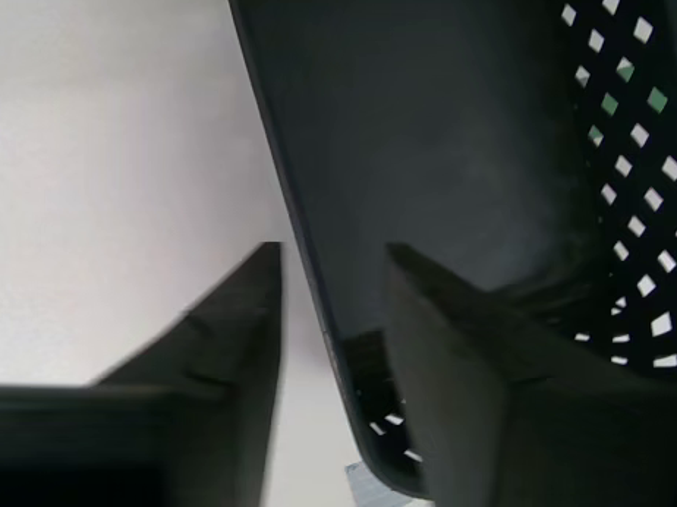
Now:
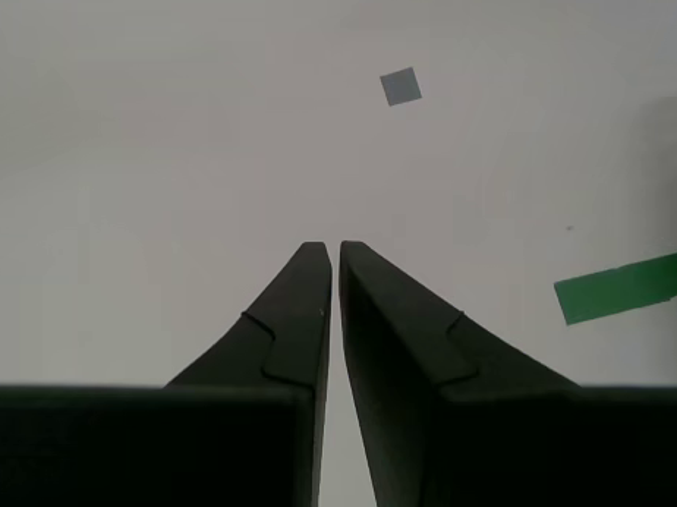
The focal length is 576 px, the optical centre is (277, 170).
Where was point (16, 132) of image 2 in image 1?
out of view
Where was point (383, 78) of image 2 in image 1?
out of view
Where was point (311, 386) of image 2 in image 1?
on the gripper
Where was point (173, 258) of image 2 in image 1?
out of view
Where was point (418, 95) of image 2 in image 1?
out of view
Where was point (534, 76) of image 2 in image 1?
out of view
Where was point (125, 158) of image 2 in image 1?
out of view
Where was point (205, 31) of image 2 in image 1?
out of view
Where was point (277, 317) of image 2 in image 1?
on the gripper
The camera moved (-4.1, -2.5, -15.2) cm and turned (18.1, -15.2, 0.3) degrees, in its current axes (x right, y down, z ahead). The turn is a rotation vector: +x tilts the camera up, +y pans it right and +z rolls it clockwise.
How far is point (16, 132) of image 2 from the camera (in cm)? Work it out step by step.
Match in image 1: out of view, so can't triangulate
Estimated depth ≈ 41.6 cm
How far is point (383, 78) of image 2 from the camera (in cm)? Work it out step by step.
Match in image 1: out of view, so can't triangulate
Estimated depth ≈ 38.8 cm
